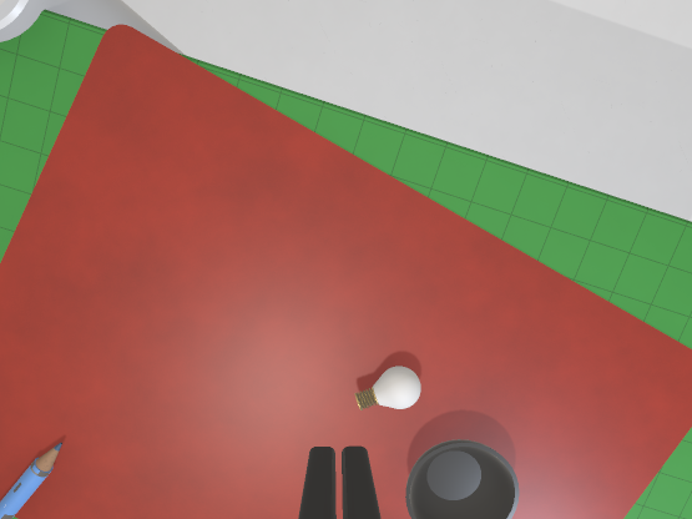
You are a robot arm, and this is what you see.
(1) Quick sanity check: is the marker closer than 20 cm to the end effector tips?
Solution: No.
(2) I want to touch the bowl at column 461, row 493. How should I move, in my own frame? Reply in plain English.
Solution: Head 9.8 cm right, 16.1 cm down and 26.6 cm forward.
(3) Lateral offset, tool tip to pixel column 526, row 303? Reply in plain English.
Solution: My estimate is 13.8 cm right.
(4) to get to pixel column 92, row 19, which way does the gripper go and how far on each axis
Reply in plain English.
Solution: 19.3 cm left, 20.1 cm up and 33.4 cm forward in the hand's frame.
